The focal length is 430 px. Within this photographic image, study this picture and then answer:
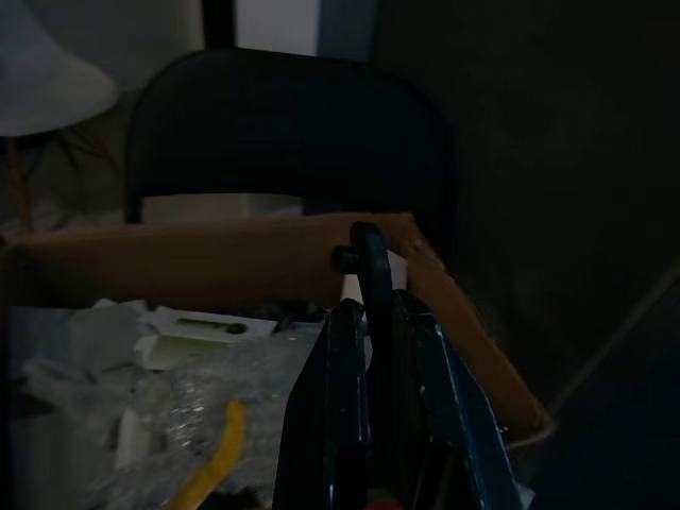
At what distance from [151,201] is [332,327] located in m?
0.557

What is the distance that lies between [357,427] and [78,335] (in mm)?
487

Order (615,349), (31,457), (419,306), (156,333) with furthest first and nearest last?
(615,349), (156,333), (31,457), (419,306)

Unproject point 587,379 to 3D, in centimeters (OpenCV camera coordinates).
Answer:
(38.6, 20.7, 69.6)

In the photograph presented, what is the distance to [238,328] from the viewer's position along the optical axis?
498mm

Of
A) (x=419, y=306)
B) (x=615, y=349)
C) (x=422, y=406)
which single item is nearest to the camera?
(x=422, y=406)

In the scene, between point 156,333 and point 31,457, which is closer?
point 31,457

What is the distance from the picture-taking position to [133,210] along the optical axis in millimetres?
568

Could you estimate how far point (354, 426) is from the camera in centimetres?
6.6

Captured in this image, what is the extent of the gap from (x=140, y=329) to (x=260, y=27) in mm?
437

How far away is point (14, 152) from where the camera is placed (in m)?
1.065

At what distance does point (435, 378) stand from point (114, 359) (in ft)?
1.518

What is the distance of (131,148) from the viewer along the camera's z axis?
55.2 cm

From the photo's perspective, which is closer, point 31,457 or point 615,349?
point 31,457

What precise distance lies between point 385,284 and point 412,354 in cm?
2.6

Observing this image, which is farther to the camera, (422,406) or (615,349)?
(615,349)

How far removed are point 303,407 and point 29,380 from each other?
445 millimetres

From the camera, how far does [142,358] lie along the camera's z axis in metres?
0.451

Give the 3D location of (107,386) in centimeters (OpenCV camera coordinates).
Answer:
(-23.2, 13.1, 42.0)

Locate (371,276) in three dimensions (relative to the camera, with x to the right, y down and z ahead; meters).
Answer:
(0.006, 0.006, 0.106)

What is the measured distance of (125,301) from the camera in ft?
1.739

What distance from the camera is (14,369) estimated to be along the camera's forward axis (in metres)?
0.400

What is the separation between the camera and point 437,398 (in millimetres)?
71
